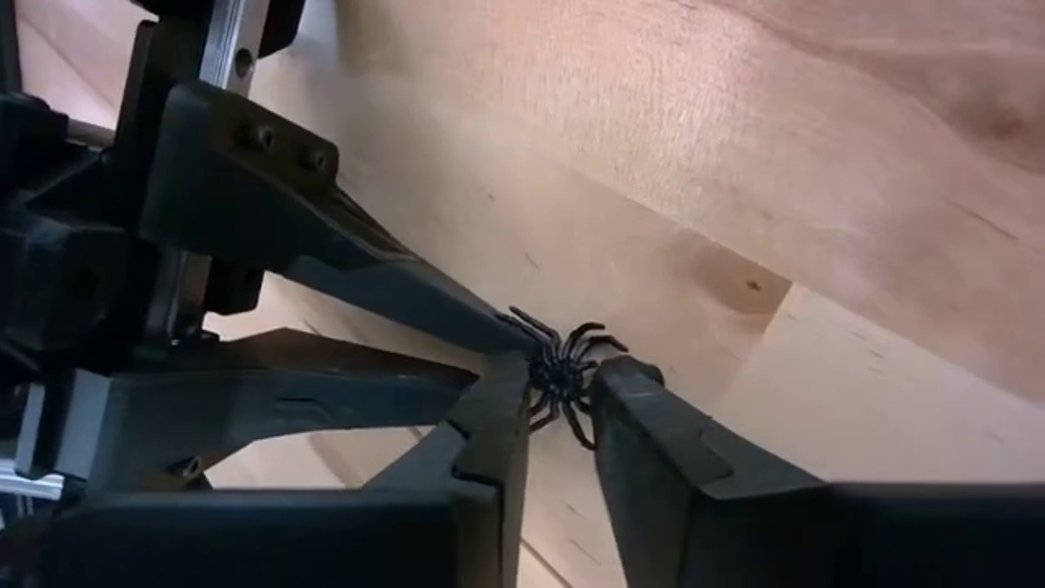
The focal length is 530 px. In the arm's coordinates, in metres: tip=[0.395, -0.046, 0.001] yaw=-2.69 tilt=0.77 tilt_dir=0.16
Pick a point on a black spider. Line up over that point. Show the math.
Black spider: at (560, 365)
Spot straight below the gripper: (570, 381)
Gap right in the image ~ -0.003 m
Gap up in the image ~ 0.004 m
Image right, in the arm's axes = (cos(yaw), sin(yaw)) = (cos(-2.69), sin(-2.69)) = (-0.900, -0.436)
Image up, in the arm's axes = (-sin(yaw), cos(yaw)) = (0.436, -0.900)
Move = gap right * image right + gap up * image up = -0.003 * (-0.900, -0.436) + 0.004 * (0.436, -0.900) = (0.004, -0.002) m
New position = tip + move = (0.395, -0.046) + (0.004, -0.002) = (0.399, -0.048) m
Distance to move = sqrt(0.004**2 + (-0.002)**2) = 0.004 m
Lined up before the move (within 0.02 m)? 0.004 < 0.02, so yes
